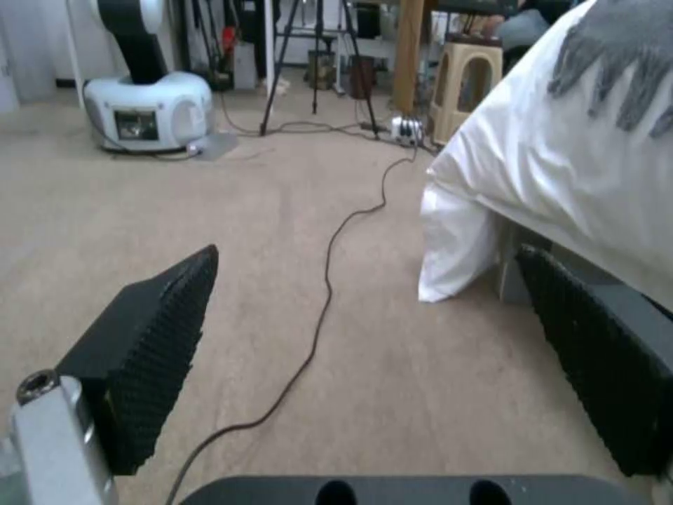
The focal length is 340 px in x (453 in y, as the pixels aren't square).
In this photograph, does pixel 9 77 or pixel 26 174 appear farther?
pixel 9 77

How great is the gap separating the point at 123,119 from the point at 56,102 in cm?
101.4

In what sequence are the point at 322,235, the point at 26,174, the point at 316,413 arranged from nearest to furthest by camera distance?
the point at 316,413 → the point at 322,235 → the point at 26,174

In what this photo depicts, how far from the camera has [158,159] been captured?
4.724ft

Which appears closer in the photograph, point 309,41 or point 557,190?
point 557,190

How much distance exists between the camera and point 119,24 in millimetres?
1263

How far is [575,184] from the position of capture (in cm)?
61.4

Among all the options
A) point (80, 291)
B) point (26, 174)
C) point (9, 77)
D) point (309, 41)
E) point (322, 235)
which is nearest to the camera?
point (80, 291)

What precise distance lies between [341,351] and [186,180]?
891 mm

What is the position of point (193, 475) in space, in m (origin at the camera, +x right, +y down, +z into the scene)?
(-0.225, 0.256, 0.520)

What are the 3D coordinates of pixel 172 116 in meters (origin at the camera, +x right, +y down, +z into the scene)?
(-0.692, -0.418, 1.405)

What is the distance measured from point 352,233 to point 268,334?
438 millimetres

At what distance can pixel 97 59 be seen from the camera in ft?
6.802

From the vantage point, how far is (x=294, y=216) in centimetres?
114.9

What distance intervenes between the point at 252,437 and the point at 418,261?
608mm

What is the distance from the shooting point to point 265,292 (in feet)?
2.794

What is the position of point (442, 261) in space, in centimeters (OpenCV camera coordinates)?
(25.5, 1.7, 86.8)

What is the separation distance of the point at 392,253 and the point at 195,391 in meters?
0.608

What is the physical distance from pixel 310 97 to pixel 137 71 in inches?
50.13

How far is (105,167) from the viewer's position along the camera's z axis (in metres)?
1.336

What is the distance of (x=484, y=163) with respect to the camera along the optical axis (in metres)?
0.749

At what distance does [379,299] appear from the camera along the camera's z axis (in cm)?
85.8

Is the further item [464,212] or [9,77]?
[9,77]
